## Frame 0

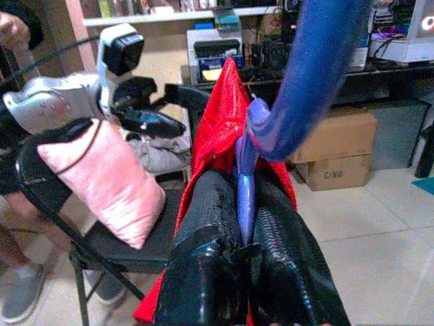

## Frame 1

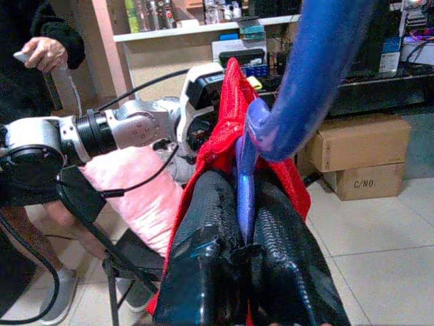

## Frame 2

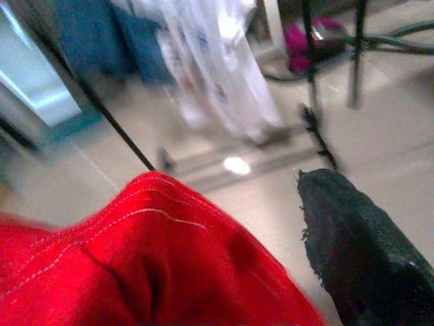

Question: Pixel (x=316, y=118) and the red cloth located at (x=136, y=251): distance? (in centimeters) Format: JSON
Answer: {"value_cm": 106.5}

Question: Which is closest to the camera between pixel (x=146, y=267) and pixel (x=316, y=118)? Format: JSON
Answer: {"value": "pixel (x=146, y=267)"}

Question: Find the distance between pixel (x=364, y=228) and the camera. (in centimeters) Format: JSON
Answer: {"value_cm": 6.5}

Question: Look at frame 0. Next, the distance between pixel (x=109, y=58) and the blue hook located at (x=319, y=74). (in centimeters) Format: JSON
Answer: {"value_cm": 28.8}

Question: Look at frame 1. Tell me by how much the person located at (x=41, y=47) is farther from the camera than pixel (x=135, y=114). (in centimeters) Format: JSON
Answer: {"value_cm": 37.0}

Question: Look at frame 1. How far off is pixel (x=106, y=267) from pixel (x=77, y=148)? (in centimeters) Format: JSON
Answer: {"value_cm": 59.0}

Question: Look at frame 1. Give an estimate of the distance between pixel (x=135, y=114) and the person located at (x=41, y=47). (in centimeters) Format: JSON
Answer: {"value_cm": 57.0}

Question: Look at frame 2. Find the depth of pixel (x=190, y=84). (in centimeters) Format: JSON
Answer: {"value_cm": 85.8}

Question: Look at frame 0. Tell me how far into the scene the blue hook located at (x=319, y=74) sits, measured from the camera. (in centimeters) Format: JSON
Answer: {"value_cm": 5.3}

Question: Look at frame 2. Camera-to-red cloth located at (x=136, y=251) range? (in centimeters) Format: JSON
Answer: {"value_cm": 6.5}

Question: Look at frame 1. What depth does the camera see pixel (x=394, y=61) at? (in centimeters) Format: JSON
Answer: {"value_cm": 110.9}

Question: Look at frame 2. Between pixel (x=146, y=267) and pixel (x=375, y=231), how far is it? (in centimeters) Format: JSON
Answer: {"value_cm": 5.5}

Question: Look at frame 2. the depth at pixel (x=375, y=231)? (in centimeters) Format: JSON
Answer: {"value_cm": 6.3}

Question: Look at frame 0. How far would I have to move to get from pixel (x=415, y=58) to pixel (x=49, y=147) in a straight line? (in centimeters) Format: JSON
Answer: {"value_cm": 142.8}

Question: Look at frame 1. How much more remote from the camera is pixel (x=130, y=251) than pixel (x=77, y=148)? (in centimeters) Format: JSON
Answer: {"value_cm": 51.4}

